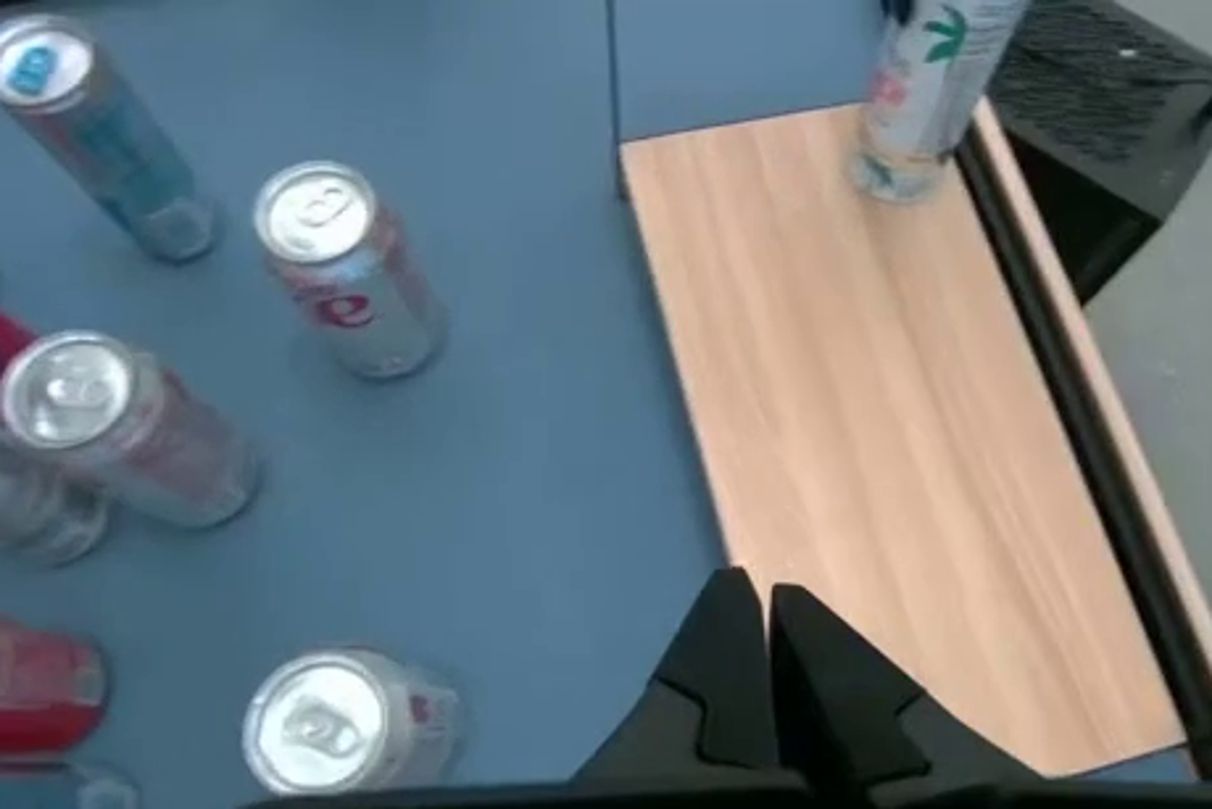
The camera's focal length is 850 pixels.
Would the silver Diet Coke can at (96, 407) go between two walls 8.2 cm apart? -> yes
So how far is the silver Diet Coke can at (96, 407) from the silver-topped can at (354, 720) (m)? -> 0.177 m
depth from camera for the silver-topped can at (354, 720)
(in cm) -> 32.4 cm
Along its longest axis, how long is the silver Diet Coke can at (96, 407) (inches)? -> 5.0 in
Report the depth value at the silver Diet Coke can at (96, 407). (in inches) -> 14.0 in
